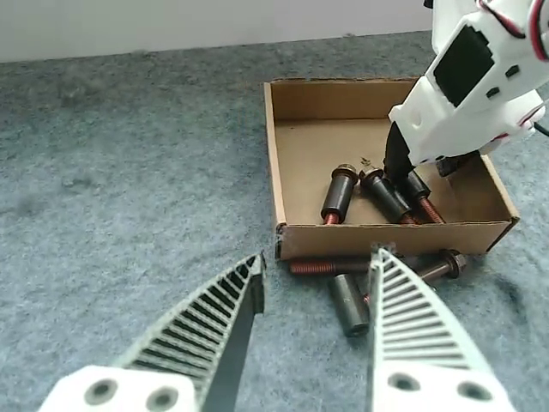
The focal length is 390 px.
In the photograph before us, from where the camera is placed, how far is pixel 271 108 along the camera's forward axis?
30.4cm

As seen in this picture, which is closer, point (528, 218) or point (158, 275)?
point (158, 275)

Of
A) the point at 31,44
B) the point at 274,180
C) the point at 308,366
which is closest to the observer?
the point at 308,366

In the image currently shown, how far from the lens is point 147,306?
0.236m

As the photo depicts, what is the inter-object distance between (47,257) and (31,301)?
0.032 m

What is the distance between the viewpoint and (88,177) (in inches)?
12.06

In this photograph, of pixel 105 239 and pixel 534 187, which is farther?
pixel 534 187

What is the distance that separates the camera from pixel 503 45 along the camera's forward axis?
0.172 m

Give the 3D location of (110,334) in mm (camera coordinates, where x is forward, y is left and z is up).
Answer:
(224, 95, -74)

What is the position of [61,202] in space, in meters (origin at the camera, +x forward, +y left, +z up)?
(0.289, 0.159, 0.003)

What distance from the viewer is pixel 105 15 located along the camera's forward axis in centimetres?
40.4

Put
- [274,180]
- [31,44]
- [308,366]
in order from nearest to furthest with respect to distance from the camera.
[308,366], [274,180], [31,44]

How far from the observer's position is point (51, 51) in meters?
0.418

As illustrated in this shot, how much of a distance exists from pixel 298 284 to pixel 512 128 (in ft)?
0.511

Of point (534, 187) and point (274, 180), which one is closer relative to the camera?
point (274, 180)

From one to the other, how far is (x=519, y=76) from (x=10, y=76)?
44.7 centimetres

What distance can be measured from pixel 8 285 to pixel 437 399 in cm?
26.3

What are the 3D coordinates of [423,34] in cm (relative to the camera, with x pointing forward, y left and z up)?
(48.7, -18.5, 21.4)

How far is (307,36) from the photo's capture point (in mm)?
465

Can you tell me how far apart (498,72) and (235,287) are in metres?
0.159

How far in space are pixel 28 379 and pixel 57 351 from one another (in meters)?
0.019

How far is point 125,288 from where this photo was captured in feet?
0.801

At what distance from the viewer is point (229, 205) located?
291mm
